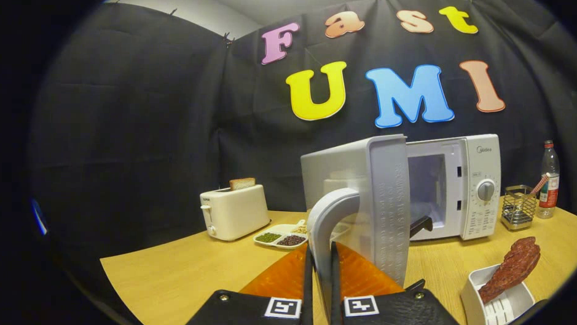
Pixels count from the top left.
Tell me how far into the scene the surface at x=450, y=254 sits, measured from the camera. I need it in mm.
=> 236
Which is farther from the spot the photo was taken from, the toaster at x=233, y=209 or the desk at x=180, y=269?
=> toaster
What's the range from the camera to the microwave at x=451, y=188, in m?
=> 0.28
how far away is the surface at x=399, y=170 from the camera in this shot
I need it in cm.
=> 11
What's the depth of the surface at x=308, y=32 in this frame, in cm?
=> 91
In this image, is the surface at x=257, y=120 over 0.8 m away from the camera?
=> yep
